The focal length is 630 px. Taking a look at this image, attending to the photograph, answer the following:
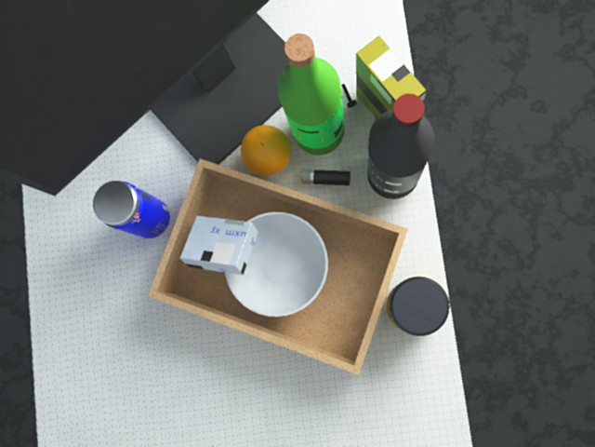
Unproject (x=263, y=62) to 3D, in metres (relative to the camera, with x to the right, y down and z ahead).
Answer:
(-0.051, -0.241, 0.950)

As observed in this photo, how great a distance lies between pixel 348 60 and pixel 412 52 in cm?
80.2

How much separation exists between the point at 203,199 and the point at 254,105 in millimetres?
161

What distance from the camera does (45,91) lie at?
64.9cm

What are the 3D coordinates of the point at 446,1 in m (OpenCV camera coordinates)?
(0.401, -0.596, 1.696)

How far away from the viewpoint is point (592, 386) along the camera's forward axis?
1528 millimetres

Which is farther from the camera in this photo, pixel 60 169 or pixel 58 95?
pixel 60 169

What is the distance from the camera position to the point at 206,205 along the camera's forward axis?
3.071 ft

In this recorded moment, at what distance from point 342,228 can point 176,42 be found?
0.344 m

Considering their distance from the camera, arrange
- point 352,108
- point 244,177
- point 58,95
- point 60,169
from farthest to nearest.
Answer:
point 352,108
point 244,177
point 60,169
point 58,95

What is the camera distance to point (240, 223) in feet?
2.765

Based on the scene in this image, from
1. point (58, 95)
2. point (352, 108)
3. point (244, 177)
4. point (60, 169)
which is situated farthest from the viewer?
point (352, 108)

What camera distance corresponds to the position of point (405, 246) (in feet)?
2.958

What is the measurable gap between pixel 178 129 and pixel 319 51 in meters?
0.242

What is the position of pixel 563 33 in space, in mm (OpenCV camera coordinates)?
(697, -498, 1652)

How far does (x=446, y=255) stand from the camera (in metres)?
1.605

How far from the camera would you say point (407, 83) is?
2.530ft

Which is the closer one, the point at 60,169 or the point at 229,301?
the point at 60,169

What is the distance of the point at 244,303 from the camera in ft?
2.818

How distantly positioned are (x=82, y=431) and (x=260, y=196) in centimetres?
42.7

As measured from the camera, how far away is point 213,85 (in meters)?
0.941

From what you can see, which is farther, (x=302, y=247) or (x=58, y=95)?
(x=302, y=247)

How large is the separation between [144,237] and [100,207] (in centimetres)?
13.4
